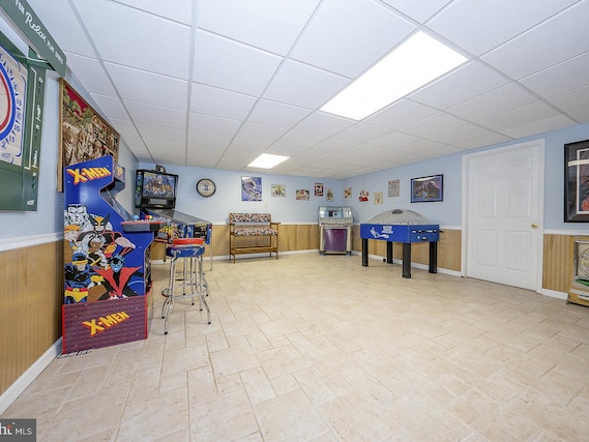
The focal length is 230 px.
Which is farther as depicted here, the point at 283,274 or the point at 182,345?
the point at 283,274

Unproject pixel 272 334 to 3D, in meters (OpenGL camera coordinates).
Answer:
(-0.22, -1.16, -2.33)

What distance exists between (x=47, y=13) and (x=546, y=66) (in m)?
3.95

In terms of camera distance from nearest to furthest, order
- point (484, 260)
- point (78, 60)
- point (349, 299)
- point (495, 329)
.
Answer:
point (78, 60), point (495, 329), point (349, 299), point (484, 260)

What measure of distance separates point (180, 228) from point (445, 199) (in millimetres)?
5835

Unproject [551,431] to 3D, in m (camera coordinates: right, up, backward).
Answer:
(1.43, -1.17, -1.26)

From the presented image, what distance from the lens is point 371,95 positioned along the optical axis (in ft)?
8.51

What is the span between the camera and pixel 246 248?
6.21m

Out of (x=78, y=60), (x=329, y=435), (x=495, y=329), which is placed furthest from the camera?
(x=495, y=329)

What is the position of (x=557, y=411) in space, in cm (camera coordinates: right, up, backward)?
(162, -117, -139)

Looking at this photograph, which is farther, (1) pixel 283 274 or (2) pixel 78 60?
(1) pixel 283 274

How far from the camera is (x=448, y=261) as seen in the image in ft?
16.1

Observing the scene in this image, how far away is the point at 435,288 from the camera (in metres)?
3.88

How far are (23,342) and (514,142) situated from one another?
651 centimetres

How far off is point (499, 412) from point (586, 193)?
374 centimetres

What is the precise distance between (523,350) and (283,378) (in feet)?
7.08

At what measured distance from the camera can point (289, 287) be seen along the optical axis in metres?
3.94

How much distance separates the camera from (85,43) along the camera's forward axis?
71.7 inches

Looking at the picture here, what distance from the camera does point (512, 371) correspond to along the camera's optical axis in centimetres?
176

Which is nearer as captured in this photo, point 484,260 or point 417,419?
point 417,419

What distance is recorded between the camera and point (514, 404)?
1.45 metres

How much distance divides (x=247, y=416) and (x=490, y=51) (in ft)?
10.5

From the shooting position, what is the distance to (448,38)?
175cm
